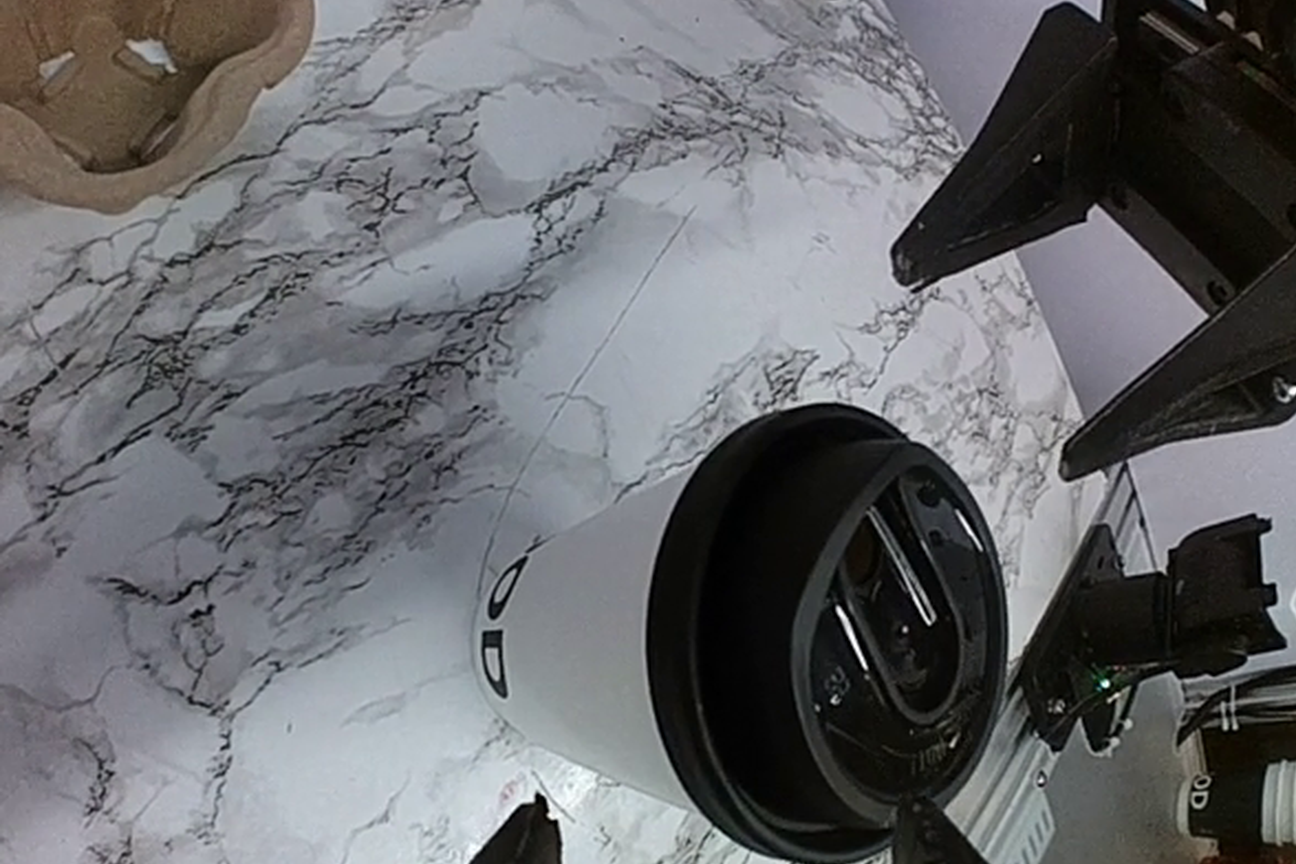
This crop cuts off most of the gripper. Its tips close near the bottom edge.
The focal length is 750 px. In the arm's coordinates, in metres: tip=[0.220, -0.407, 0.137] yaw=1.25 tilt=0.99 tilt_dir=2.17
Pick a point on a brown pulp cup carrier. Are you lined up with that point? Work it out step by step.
Brown pulp cup carrier: at (148, 18)
Where the gripper would land if lowered straight down: (419, 750)
Error right in the image ≈ -0.126 m
Error up in the image ≈ 0.196 m
Image right, in the arm's axes = (cos(yaw), sin(yaw)) = (cos(1.25), sin(1.25)) = (0.315, 0.949)
Image up, in the arm's axes = (-sin(yaw), cos(yaw)) = (-0.949, 0.315)
Move = error right · image right + error up · image up = -0.126 · (0.315, 0.949) + 0.196 · (-0.949, 0.315) = (-0.226, -0.058) m
New position = tip + move = (0.220, -0.407) + (-0.226, -0.058) = (-0.006, -0.465) m
Distance to move = √((-0.226)² + (-0.058)²) = 0.233 m
Lined up (within 0.02 m)? 0.233 ≥ 0.02, so no
